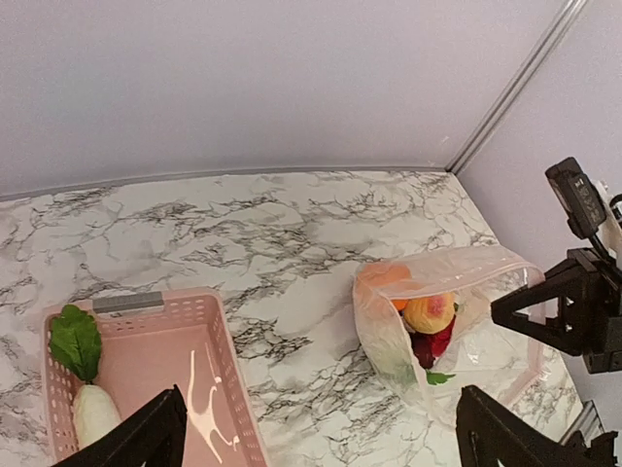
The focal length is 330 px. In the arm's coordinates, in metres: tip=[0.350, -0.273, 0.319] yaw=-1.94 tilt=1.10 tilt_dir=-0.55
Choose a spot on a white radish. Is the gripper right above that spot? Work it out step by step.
White radish: pixel (95, 413)
Spot straight below the gripper: (233, 437)
Offset right in the image ≈ -0.152 m
Offset up in the image ≈ -0.002 m
Image right, in the arm's axes = (cos(yaw), sin(yaw)) = (cos(-1.94), sin(-1.94)) = (-0.361, -0.933)
Image up, in the arm's axes = (-sin(yaw), cos(yaw)) = (0.933, -0.361)
Move = offset right × image right + offset up × image up = -0.152 × (-0.361, -0.933) + (-0.002) × (0.933, -0.361) = (0.053, 0.143) m
New position = tip + move = (0.350, -0.273) + (0.053, 0.143) = (0.403, -0.130) m
Distance to move = √(0.053² + 0.143²) = 0.153 m
Lined up (within 0.02 m)? 0.153 ≥ 0.02, so no
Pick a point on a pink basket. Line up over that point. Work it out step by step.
Pink basket: pixel (150, 341)
Spot straight below the gripper: (233, 437)
Offset right in the image ≈ -0.117 m
Offset up in the image ≈ 0.105 m
Image right, in the arm's axes = (cos(yaw), sin(yaw)) = (cos(-1.94), sin(-1.94)) = (-0.361, -0.933)
Image up, in the arm's axes = (-sin(yaw), cos(yaw)) = (0.933, -0.361)
Move = offset right × image right + offset up × image up = -0.117 × (-0.361, -0.933) + 0.105 × (0.933, -0.361) = (0.140, 0.071) m
New position = tip + move = (0.350, -0.273) + (0.140, 0.071) = (0.490, -0.202) m
Distance to move = √(0.140² + 0.071²) = 0.157 m
Already lined up (within 0.02 m)? 0.157 ≥ 0.02, so no
